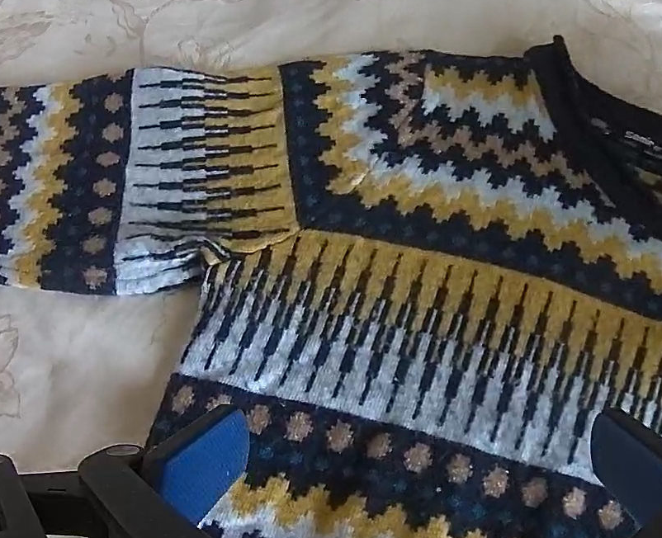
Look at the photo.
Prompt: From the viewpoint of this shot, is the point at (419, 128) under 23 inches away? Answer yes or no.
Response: yes

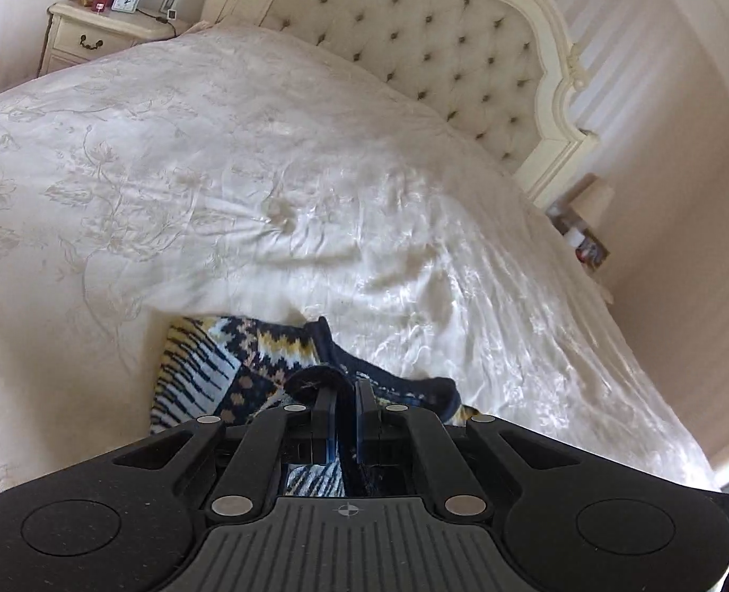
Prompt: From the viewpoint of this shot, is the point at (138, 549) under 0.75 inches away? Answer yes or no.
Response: no

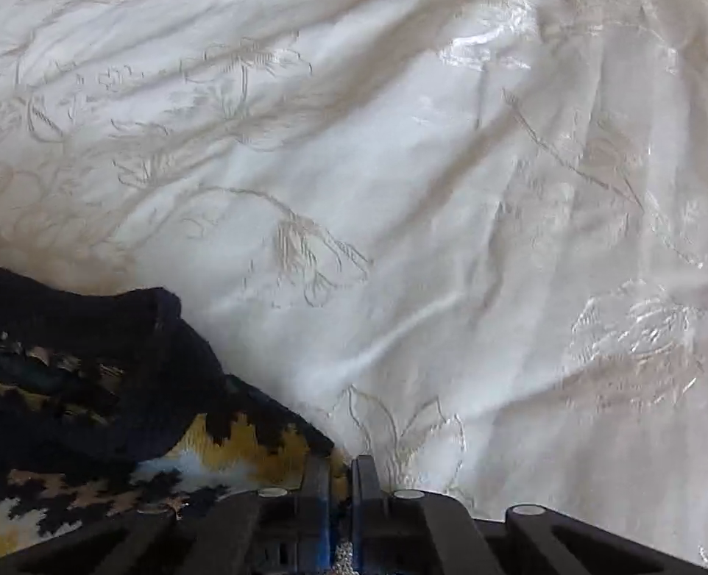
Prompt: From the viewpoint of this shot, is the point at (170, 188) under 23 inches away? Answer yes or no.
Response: yes

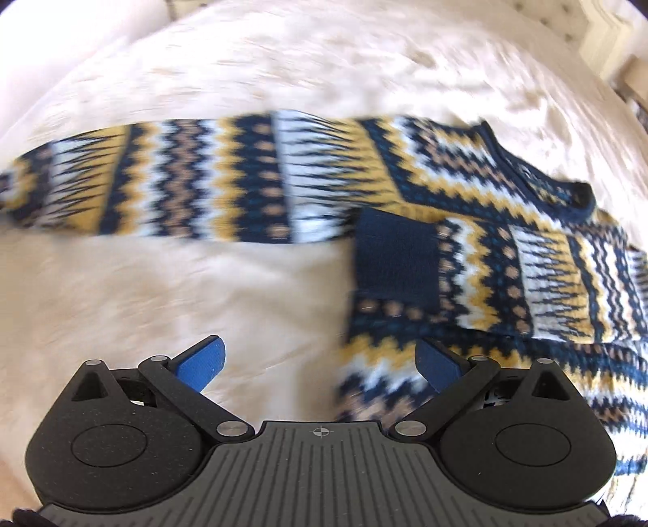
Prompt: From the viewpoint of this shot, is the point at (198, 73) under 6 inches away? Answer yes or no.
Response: no

